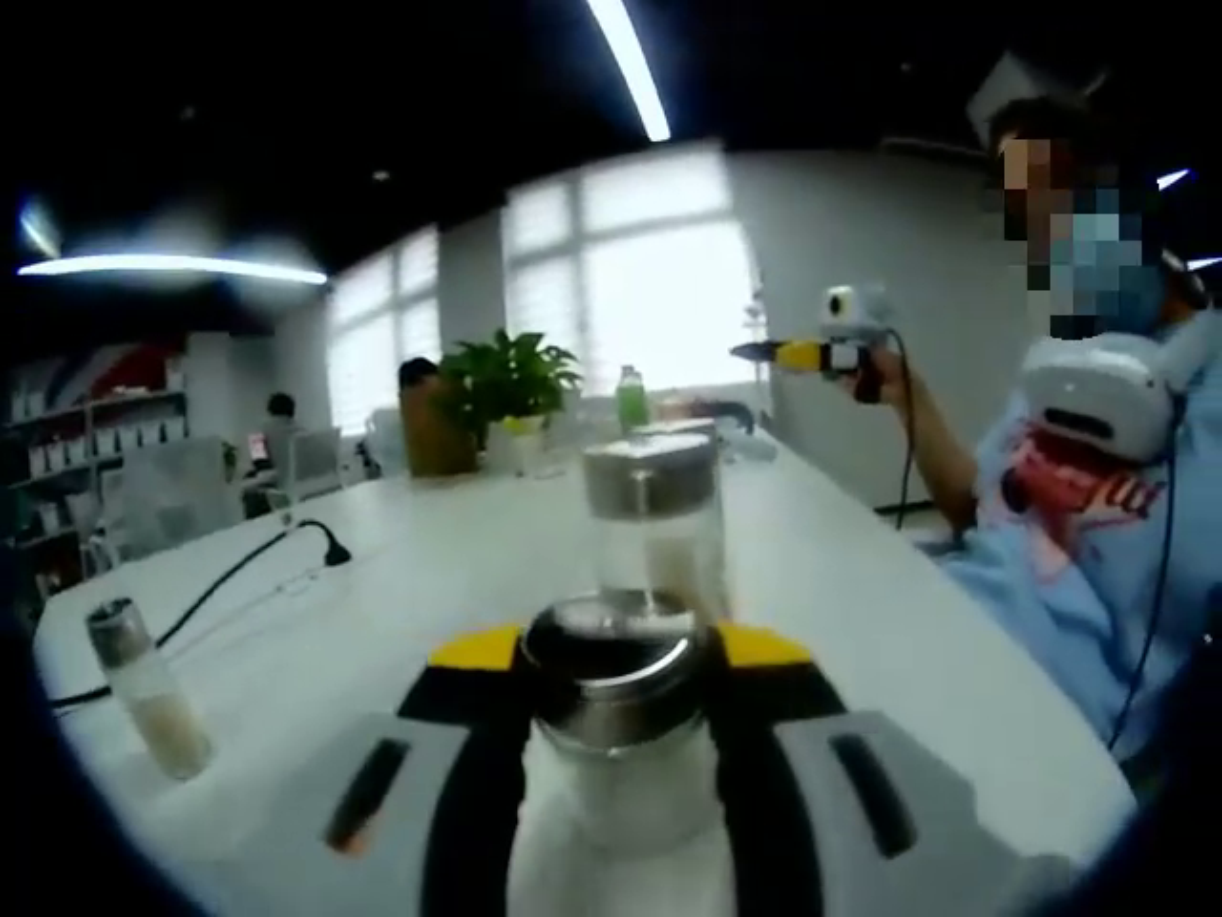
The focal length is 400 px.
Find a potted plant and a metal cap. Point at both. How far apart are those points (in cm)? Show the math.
Potted plant: pixel (510, 381), depth ≈ 93.2 cm
Metal cap: pixel (642, 476), depth ≈ 14.6 cm
Difference across the image ≈ 33.3 cm
Depth difference = 93.2 - 14.6 = 78.6 cm
Straight-line distance = √(difference across the image² + depth difference²) = √(33.3² + 78.6²) = 85.4 cm
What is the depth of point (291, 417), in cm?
210.8
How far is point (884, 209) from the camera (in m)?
1.909
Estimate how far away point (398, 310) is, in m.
3.005
